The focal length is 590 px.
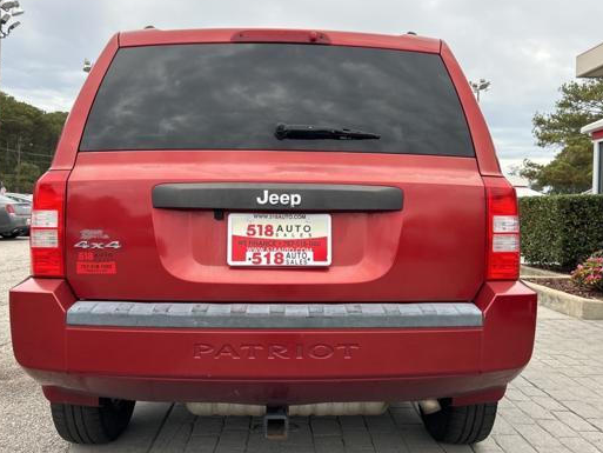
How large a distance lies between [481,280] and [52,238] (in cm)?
167

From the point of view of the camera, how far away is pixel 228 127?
2.40 m

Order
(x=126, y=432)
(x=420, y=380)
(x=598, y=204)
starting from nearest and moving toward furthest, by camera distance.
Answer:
(x=420, y=380) → (x=126, y=432) → (x=598, y=204)

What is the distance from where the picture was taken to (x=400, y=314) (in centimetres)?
220

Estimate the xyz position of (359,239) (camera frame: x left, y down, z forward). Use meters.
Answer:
(-0.22, 0.05, 2.30)

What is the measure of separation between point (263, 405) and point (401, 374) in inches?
22.2

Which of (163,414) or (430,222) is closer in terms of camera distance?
(430,222)

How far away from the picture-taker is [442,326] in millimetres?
2195

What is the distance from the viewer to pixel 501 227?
2.33 m

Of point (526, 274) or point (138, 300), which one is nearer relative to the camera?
point (138, 300)

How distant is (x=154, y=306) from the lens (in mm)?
2210

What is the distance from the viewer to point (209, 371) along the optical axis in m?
2.18

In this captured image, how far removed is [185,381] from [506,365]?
122 centimetres

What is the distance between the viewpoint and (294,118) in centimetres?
242

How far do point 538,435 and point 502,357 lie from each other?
1475mm

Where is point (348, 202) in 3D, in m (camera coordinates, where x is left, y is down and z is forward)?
(-0.18, -0.09, 2.27)

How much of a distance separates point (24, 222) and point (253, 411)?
749 inches

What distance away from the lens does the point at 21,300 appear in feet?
7.32

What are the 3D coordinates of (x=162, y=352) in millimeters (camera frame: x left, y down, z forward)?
(505, 457, 2165)

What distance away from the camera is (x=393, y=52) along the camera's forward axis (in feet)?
8.52

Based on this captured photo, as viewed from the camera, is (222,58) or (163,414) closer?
(222,58)

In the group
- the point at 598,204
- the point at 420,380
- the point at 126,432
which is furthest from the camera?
the point at 598,204

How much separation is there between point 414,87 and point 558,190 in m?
37.3
